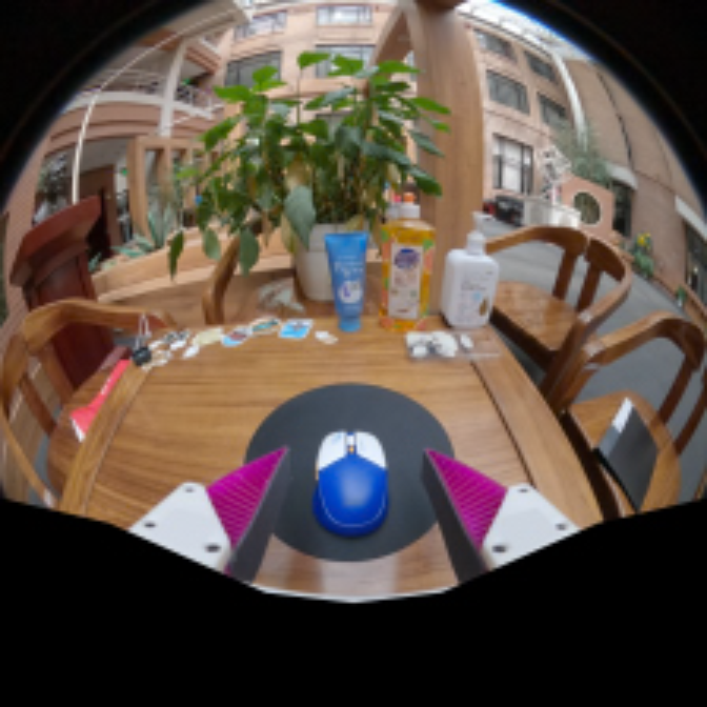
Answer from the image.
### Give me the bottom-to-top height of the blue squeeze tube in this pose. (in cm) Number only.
14.9

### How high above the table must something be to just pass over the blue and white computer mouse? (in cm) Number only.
3.9

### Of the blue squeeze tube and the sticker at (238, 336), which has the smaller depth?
blue squeeze tube

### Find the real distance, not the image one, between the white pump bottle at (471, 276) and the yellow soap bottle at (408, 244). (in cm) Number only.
11.7

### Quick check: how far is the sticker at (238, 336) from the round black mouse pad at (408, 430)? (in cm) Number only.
33.0

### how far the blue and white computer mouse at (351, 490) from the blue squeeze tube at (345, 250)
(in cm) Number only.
32.1

